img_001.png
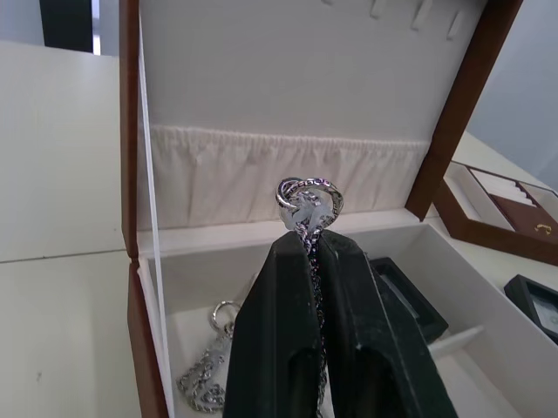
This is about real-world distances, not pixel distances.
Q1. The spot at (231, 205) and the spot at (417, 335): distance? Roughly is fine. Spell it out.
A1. sixteen centimetres

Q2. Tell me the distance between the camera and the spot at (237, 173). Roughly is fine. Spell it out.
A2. twenty centimetres

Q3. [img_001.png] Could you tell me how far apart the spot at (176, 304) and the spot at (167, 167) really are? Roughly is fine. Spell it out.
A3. eight centimetres

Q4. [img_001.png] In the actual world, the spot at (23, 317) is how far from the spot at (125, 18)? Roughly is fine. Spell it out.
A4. sixteen centimetres

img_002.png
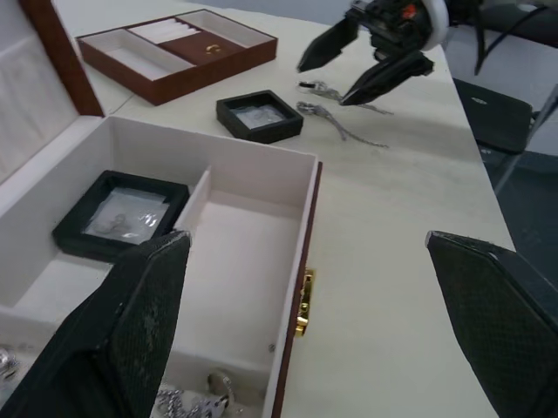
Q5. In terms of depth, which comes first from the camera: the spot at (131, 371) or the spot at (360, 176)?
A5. the spot at (131, 371)

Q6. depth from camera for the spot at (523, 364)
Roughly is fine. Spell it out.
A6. six centimetres

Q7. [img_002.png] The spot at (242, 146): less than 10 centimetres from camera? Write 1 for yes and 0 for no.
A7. 0

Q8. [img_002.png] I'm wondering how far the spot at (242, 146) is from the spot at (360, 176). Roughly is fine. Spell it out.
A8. thirteen centimetres

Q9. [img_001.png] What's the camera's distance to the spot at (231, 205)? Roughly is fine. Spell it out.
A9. twenty-one centimetres

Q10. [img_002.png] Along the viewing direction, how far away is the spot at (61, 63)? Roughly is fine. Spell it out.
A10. twenty-four centimetres

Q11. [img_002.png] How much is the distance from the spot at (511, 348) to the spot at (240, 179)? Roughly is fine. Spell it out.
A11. twenty-two centimetres

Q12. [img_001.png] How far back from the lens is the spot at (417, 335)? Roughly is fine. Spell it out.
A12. six centimetres

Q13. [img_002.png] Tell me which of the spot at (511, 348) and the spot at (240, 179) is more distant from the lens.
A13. the spot at (240, 179)

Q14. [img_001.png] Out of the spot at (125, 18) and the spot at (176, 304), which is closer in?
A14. the spot at (125, 18)

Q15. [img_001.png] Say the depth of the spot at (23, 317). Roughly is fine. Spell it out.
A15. nineteen centimetres

